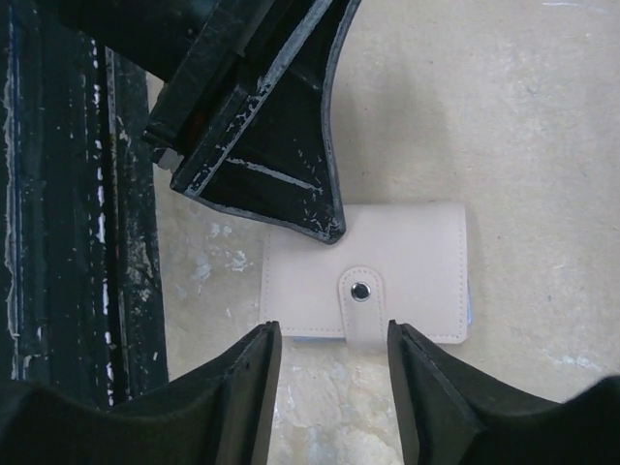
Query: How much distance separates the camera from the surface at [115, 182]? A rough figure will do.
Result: The camera is separated from the surface at [115, 182] by 288 mm.
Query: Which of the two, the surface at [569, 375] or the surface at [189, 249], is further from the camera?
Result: As for the surface at [569, 375] and the surface at [189, 249], the farther away is the surface at [189, 249].
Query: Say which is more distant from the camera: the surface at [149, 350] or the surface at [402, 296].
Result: Between the surface at [149, 350] and the surface at [402, 296], the object deeper in the scene is the surface at [149, 350].
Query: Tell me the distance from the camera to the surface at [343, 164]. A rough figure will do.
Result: The distance from the camera to the surface at [343, 164] comes out to 254 mm.
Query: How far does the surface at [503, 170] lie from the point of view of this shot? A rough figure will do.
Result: Seen from the camera, the surface at [503, 170] lies at a depth of 232 mm.
